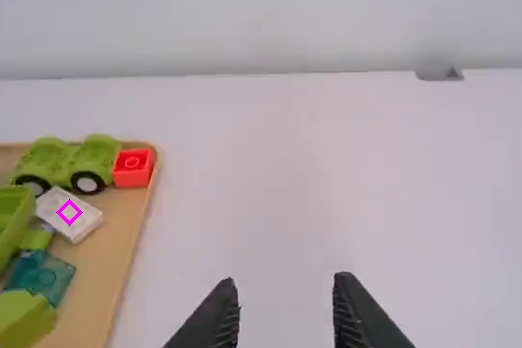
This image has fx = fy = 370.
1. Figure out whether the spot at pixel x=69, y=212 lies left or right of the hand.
Left
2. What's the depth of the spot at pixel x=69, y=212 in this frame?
32 cm
